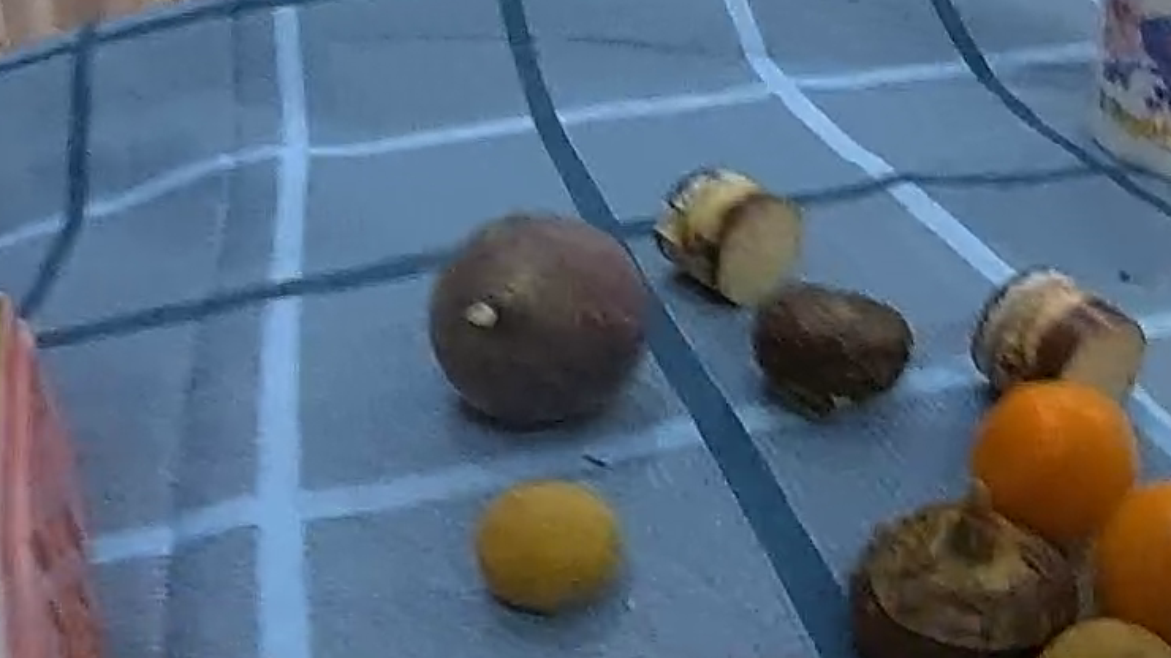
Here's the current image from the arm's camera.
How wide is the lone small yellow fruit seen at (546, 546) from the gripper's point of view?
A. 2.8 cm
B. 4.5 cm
A.
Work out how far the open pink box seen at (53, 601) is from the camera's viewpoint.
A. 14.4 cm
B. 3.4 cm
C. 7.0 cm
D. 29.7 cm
A.
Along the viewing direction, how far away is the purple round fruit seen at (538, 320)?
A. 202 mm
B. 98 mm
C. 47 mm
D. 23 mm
A.
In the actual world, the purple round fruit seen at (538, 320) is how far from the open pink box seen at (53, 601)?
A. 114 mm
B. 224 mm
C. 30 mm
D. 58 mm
A.
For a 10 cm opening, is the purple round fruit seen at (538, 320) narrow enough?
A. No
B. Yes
B.
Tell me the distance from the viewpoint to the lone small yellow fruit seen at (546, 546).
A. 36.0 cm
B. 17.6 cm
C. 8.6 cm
B.
